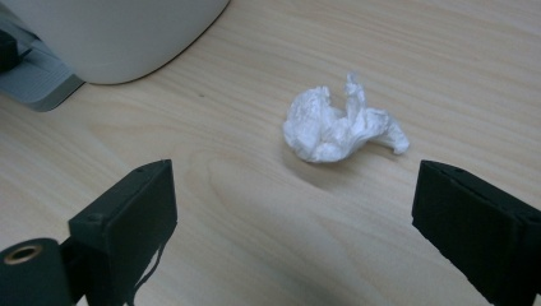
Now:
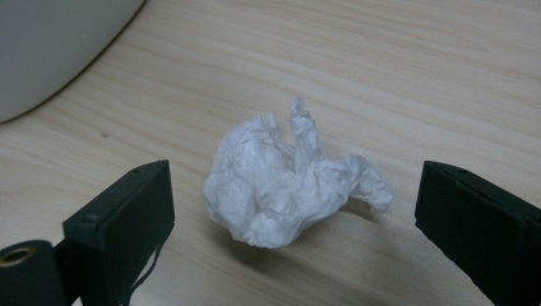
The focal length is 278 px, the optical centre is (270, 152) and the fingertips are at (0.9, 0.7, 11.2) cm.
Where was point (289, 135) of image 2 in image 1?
[337, 102]
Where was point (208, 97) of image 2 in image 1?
[276, 76]
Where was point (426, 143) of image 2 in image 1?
[433, 117]
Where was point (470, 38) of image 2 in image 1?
[467, 51]
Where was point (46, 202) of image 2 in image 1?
[162, 136]
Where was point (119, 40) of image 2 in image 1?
[207, 33]
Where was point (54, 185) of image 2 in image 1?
[167, 125]
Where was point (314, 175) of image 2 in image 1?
[363, 116]
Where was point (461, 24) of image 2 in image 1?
[460, 41]
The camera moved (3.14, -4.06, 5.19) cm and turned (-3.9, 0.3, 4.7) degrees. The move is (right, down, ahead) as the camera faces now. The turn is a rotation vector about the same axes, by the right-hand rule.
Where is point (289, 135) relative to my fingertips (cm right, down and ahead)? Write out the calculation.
In image 1: (337, 102)
Lens distortion: small
Without the rotation = (337, 102) rotated by (3.9, -0.3, -4.7) degrees = (331, 77)
Disparity in y = 77 - 135 = -58 px
Pixels from centre = 77 - 152 = -75 px
Depth = (focal length * move down - pixels from centre * move ahead) / disparity = (278 * (-4.06) - (-75) * 5.19) / (-58) = (-1128.68 - (-389.25)) / (-58) = -739.43 / (-58) = 12.7 cm
Right of the camera = (x - centre x) * depth / focal length = (289 - 270) * 12.7 / 278 = 0.9 cm
Down from the camera = (y - centre y) * depth / focal length = (135 - 152) * 12.7 / 278 = -0.8 cm
Offset = (right, down, depth) - fingertips = (0.9, -0.8, 12.7) - (0.9, 0.7, 11.2) = (0.0, -1.5, 1.5) cm
Between the fingers? no
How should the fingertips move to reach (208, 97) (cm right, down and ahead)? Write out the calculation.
In image 1: (276, 76)
Lens distortion: small
Without the rotation = (276, 76) rotated by (3.9, -0.3, -4.7) degrees = (267, 55)
Disparity in x = 267 - 208 = 59 px
Pixels from centre = 267 - 270 = -3 px
Depth = (focal length * move right - pixels from centre * move ahead) / disparity = (278 * 3.14 - (-3) * 5.19) / 59 = (872.92 - (-15.57)) / 59 = 888.49 / 59 = 15.1 cm
Right of the camera = (x - centre x) * depth / focal length = (208 - 270) * 15.1 / 278 = -3.4 cm
Down from the camera = (y - centre y) * depth / focal length = (97 - 152) * 15.1 / 278 = -3.0 cm
Offset = (right, down, depth) - fingertips = (-3.4, -3.0, 15.1) - (0.9, 0.7, 11.2) = (-4.3, -3.7, 3.9) cm
Between the fingers? no
